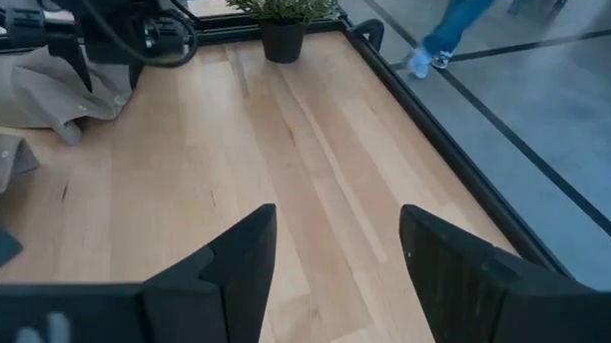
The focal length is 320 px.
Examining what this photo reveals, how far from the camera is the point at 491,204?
397 mm

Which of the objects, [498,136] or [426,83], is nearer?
[498,136]

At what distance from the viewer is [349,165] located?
1.437 ft

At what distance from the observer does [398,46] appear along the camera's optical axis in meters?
2.419

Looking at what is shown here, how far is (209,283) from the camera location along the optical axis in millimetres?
59

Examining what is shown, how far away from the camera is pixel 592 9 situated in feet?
10.215

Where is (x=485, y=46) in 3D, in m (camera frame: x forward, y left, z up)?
(2.562, -1.428, 0.993)

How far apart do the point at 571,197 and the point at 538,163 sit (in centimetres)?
23.9

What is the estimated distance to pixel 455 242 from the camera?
77 mm

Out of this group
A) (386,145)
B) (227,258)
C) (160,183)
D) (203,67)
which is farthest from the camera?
(203,67)

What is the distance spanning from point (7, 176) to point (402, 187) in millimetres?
446

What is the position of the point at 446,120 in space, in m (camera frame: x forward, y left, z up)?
(1.945, -0.846, 0.308)

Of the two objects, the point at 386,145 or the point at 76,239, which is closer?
the point at 76,239

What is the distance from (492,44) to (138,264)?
302.8 centimetres

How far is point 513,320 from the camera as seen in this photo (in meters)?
0.055

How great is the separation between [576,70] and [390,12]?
1.474 meters

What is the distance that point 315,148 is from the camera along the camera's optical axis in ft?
1.486

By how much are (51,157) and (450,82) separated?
2.310 metres

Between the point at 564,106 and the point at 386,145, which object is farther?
the point at 564,106

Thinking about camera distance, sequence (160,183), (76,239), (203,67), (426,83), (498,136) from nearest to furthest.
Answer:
(76,239) < (160,183) < (203,67) < (498,136) < (426,83)

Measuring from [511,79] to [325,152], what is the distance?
7.915 feet

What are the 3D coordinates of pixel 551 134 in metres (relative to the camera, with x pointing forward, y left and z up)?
(1.925, -1.466, 0.223)

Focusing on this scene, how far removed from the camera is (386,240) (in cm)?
36.9
